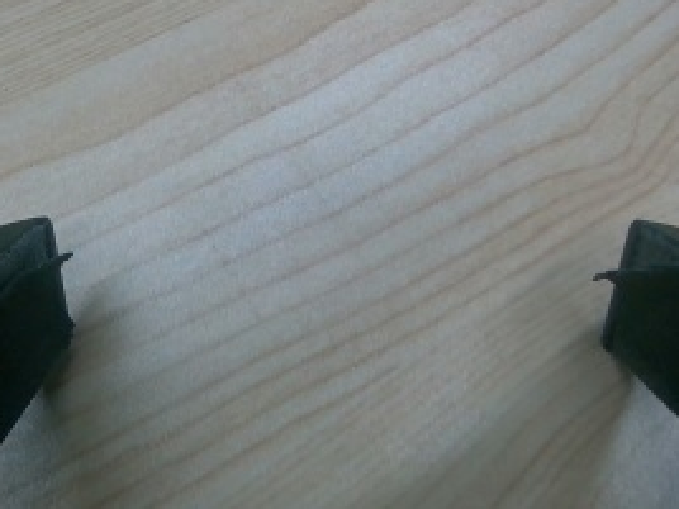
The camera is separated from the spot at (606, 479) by 9cm.
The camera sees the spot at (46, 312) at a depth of 8cm.
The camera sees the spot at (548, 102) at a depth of 12cm.
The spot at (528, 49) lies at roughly 13cm from the camera.
